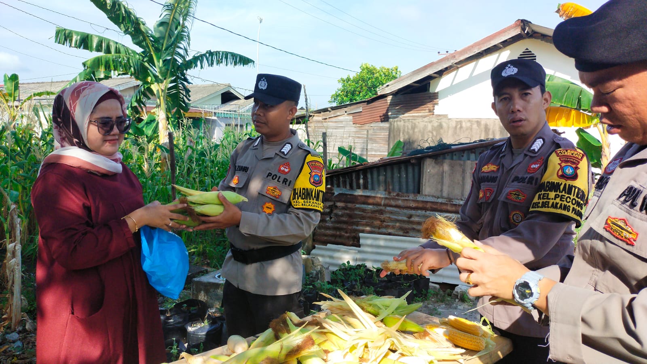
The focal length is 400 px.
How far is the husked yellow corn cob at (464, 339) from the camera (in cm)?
190.9
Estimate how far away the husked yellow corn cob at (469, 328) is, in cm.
202.9
